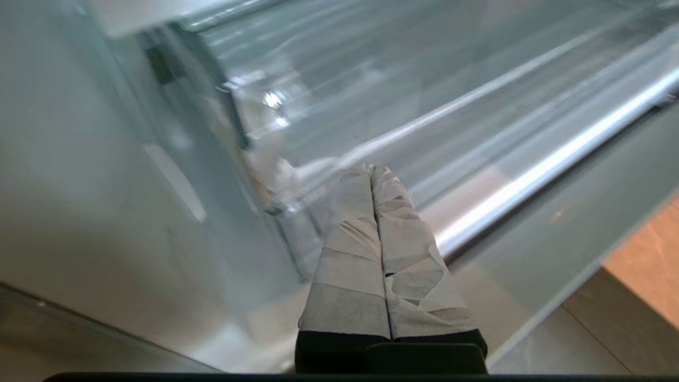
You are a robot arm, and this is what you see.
Q: Please compute the straight-line distance between point (576, 356) and point (677, 336).
(a) 11.1 in
(b) 19.9 in
A: a
Q: Please tell me the depth of point (675, 358) as seen from the camera.
(a) 71.4 in
(b) 34.9 in
(c) 24.4 in
(d) 50.0 in
A: b
Q: Quick one: depth of point (580, 319)?
(a) 37.6 in
(b) 22.2 in
A: a
Q: Work out how far point (569, 321) is from the camera's viewpoint.
(a) 75.3 in
(b) 37.6 in
A: b
Q: Tell me the distance from the viewpoint to point (584, 348).
(a) 70.0 in
(b) 18.5 in
(c) 9.5 in
(d) 36.0 in
A: d
Q: Need depth of point (631, 334) from the camera.
(a) 6.3 in
(b) 20.3 in
(c) 36.4 in
(d) 11.3 in
A: c
